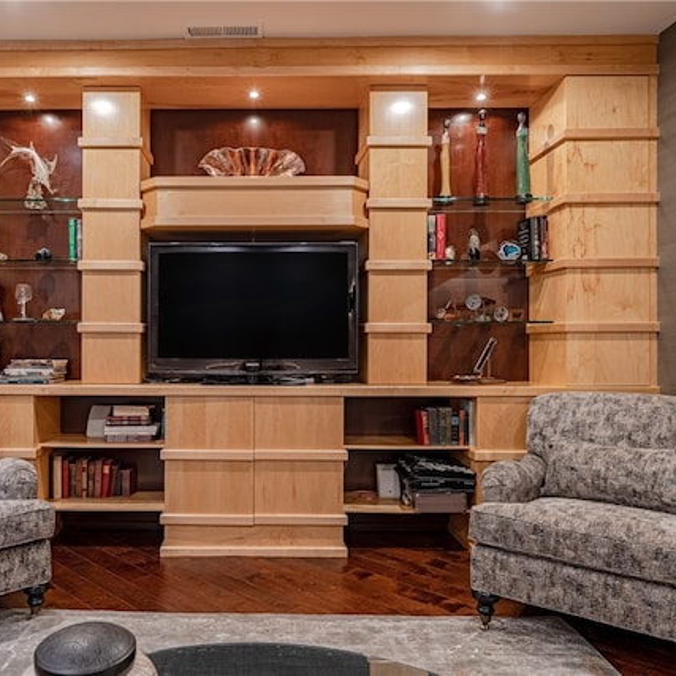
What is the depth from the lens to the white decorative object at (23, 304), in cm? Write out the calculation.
Edge pixels: (23, 282), (23, 321)
Physical size parallel to the image plane: about 23.2 cm
Apparent size = 321 - 282 = 39 px
Focal length: about 590 px
Depth = focal length * physical size / apparent size = 590 * 23.2 / 39 = 351.0 cm
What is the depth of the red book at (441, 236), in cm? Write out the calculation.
Edge pixels: (441, 213), (440, 260)
Physical size parallel to the image plane: about 26.6 cm
Apparent size = sqrt((441 - 440)^2 + (260 - 213)^2) = 47 px
Depth = focal length * physical size / apparent size = 590 * 26.6 / 47 = 333.9 cm
